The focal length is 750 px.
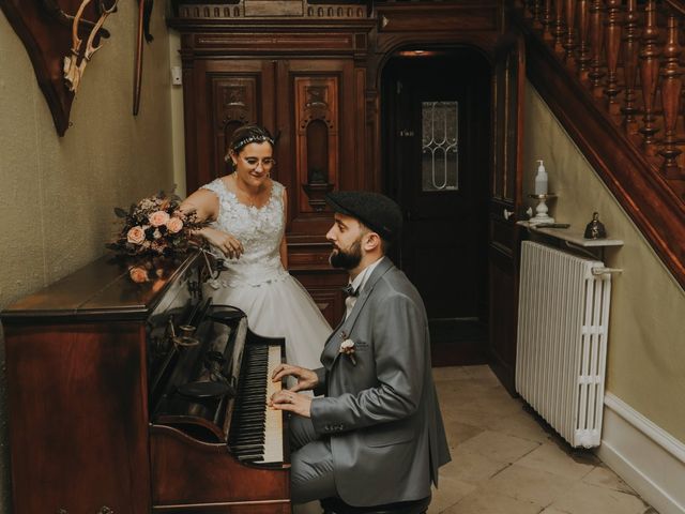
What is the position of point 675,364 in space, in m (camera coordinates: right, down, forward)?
(1.48, 0.48, 3.33)

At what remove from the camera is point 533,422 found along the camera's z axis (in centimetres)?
469

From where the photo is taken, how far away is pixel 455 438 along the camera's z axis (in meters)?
4.44

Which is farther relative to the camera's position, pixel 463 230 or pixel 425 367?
pixel 463 230

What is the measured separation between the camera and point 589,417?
4.01 metres

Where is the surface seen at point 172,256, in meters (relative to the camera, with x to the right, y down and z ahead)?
(-0.60, 0.00, 2.68)

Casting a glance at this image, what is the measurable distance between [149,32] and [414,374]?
290cm

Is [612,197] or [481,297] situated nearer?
[612,197]

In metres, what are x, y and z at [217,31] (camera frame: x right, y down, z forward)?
(-0.85, -1.54, 5.14)

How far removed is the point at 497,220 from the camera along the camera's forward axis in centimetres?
554

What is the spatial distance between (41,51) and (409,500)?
1.73m

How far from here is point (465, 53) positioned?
654 cm

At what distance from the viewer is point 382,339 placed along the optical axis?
7.11 ft

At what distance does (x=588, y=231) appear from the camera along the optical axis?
3889mm

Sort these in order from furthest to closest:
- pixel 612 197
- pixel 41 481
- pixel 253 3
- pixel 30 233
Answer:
pixel 253 3, pixel 612 197, pixel 30 233, pixel 41 481

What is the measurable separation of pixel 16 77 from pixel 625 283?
2.94 m

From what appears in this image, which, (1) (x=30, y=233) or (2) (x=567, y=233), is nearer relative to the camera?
(1) (x=30, y=233)

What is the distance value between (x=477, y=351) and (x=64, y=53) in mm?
4319

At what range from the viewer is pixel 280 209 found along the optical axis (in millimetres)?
3803

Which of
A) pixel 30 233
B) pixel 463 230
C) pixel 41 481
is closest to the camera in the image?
pixel 41 481

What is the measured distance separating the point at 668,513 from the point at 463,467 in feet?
3.40

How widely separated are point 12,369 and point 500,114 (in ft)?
14.0

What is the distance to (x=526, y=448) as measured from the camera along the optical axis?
4.28m
